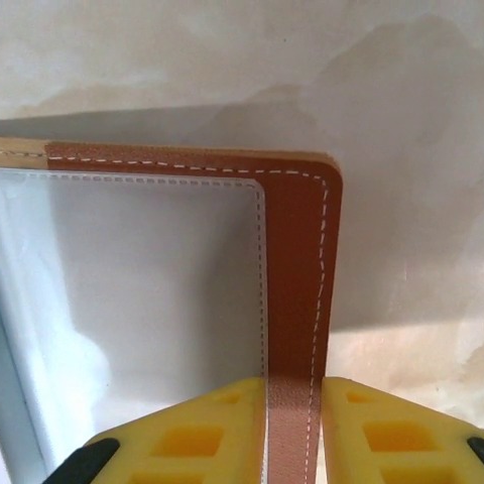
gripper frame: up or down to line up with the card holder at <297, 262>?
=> It's up.
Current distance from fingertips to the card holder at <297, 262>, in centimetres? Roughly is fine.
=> Something like 3 centimetres.
